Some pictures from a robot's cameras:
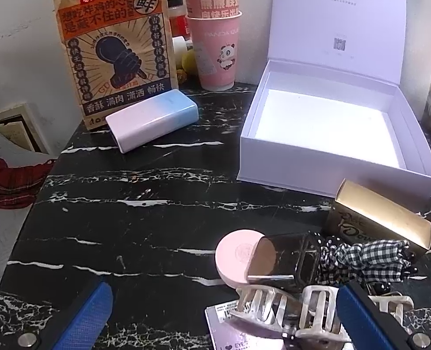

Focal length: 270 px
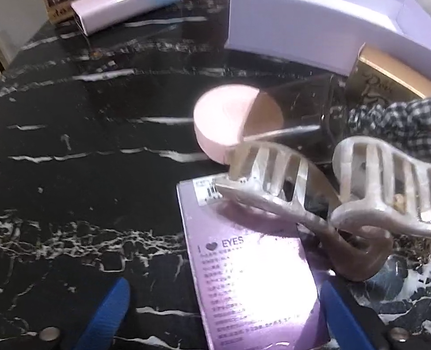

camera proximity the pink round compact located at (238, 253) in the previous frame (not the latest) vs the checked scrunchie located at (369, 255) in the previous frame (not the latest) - the checked scrunchie
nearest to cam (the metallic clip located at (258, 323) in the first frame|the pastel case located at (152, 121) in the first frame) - the metallic clip
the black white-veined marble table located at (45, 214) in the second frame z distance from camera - 14 centimeters
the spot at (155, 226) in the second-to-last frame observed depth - 27 centimeters
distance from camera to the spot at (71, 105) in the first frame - 77 centimeters
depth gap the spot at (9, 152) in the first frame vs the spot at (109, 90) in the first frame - 35 centimeters
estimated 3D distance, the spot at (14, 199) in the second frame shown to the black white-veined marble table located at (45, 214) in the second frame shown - 3 centimeters
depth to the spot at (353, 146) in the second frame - 9 centimeters
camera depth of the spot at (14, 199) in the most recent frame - 15 centimeters
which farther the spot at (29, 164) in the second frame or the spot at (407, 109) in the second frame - the spot at (29, 164) in the second frame
